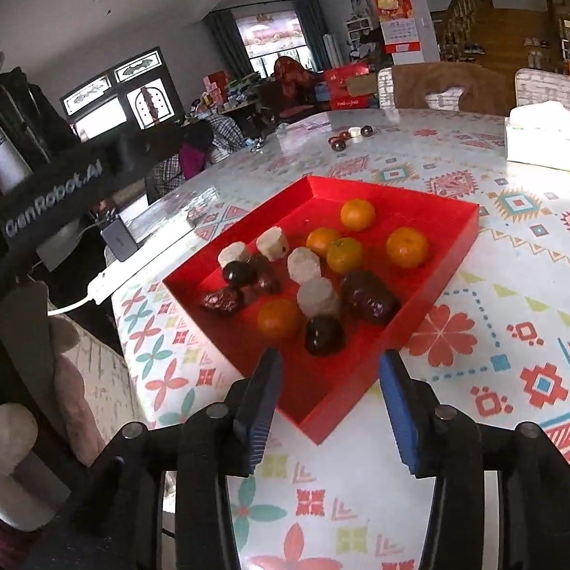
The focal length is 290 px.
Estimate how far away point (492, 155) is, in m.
0.39
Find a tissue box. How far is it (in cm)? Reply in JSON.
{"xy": [527, 145], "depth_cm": 32.0}
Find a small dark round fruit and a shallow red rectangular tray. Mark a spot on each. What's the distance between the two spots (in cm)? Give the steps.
Small dark round fruit: at (238, 274), depth ≈ 24.7 cm
Shallow red rectangular tray: at (299, 203), depth ≈ 38.6 cm
Gap in the image plane ≈ 10.6 cm
Depth gap = 38.6 - 24.7 = 13.9 cm
Straight-line distance = √(gap in the image plane² + depth gap²) = √(10.6² + 13.9²) = 17.5 cm
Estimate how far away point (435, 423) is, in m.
0.07
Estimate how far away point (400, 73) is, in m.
0.83
